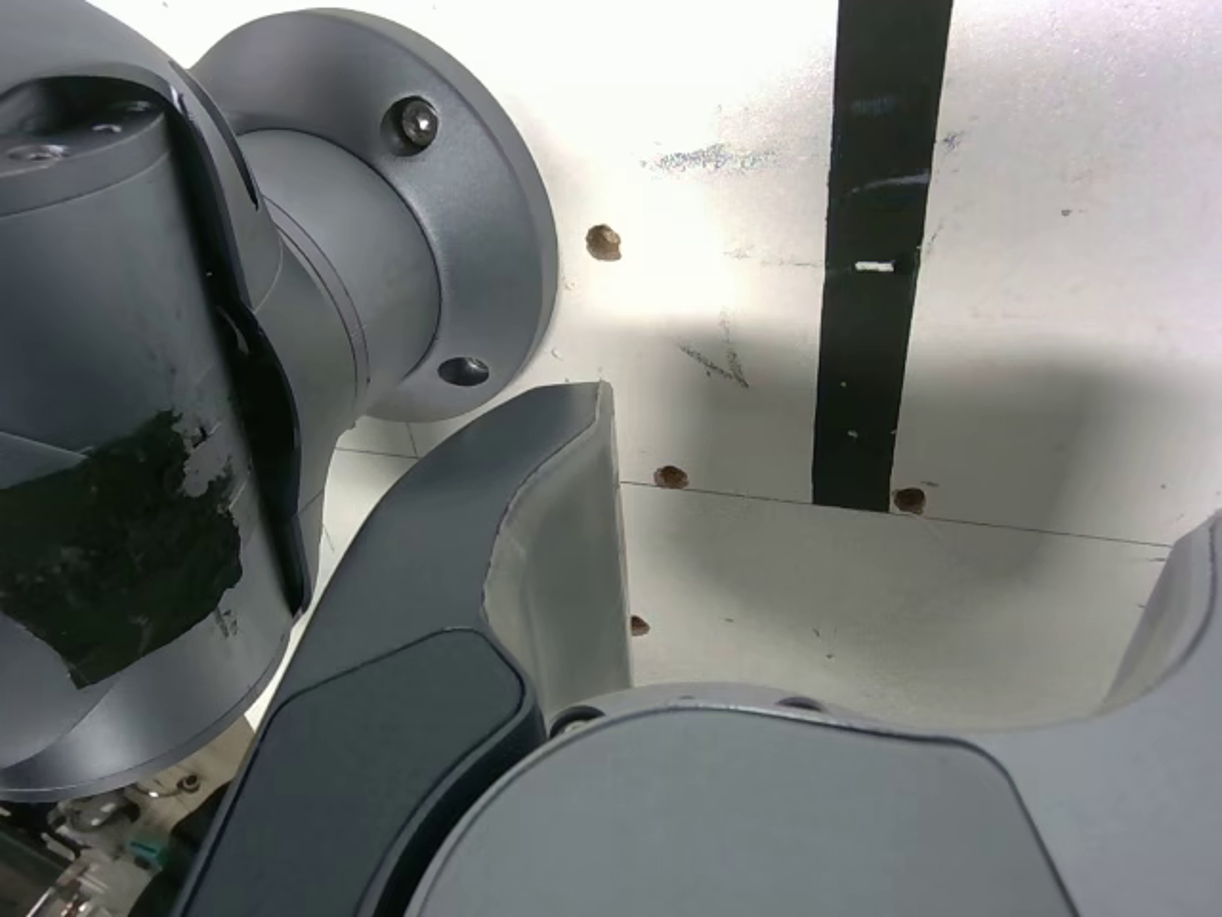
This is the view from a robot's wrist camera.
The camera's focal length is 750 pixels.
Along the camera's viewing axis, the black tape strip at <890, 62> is 141 millimeters out.
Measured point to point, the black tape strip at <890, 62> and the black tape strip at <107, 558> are 158 millimeters apart.
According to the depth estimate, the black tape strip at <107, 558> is 103 millimeters from the camera.
